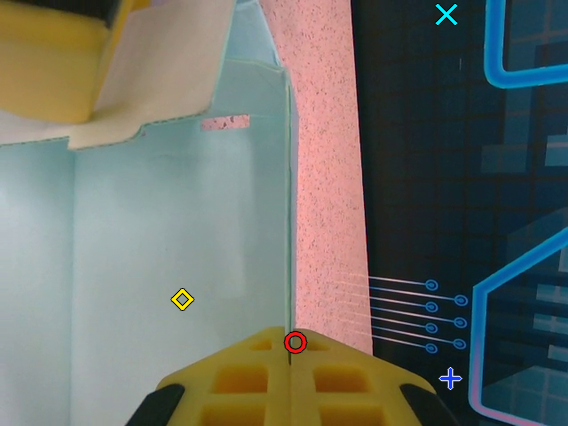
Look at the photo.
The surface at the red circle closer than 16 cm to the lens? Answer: yep
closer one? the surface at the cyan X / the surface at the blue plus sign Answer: the surface at the cyan X
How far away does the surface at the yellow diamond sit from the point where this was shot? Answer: approx. 16.2 cm
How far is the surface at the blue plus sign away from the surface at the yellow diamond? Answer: approx. 52.9 cm
